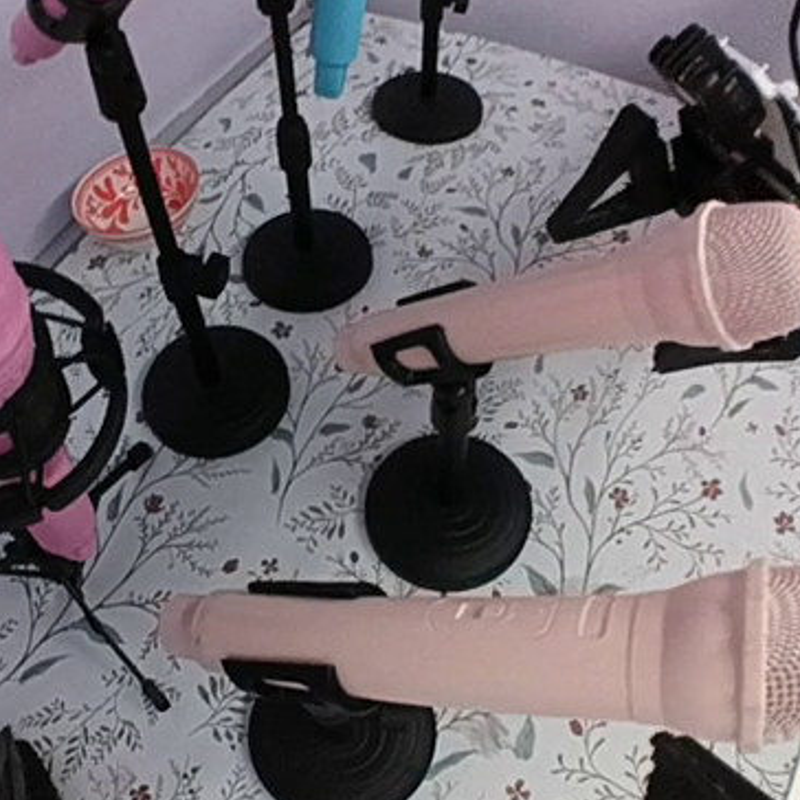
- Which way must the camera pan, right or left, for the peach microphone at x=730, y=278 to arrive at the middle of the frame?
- Right.
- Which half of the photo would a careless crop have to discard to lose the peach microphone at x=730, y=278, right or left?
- Right.
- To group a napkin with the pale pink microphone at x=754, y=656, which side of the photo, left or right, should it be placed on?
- Right.
